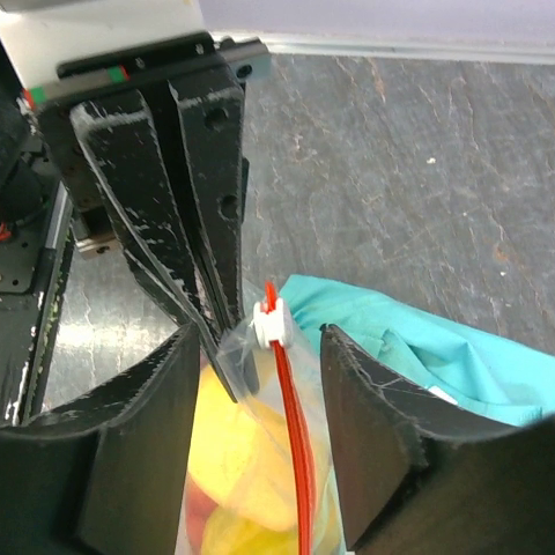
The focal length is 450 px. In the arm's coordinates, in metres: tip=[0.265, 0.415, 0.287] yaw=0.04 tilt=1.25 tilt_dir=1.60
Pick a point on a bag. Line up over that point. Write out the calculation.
Bag: at (239, 505)
Spot straight below the gripper: (257, 347)
Offset right in the picture ≈ -0.007 m
Offset up in the picture ≈ -0.064 m
Picture right, in the arm's axes = (cos(yaw), sin(yaw)) = (cos(0.04), sin(0.04)) = (0.999, 0.040)
Picture up, in the arm's axes = (-sin(yaw), cos(yaw)) = (-0.040, 0.999)
Move = offset right * picture right + offset up * picture up = -0.007 * (0.999, 0.040) + (-0.064) * (-0.040, 0.999) = (-0.004, -0.064) m
New position = tip + move = (0.265, 0.415) + (-0.004, -0.064) = (0.261, 0.351) m
Length of the move = sqrt((-0.004)^2 + (-0.064)^2) = 0.064 m
Lined up before moving (within 0.02 m)? 0.064 >= 0.02, so no
